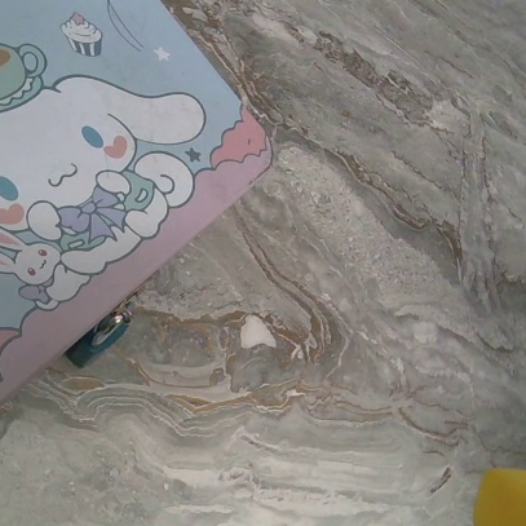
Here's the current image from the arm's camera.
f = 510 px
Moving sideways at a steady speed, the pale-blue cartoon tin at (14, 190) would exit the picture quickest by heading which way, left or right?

Left.

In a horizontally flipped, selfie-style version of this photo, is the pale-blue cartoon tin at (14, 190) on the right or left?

Right.

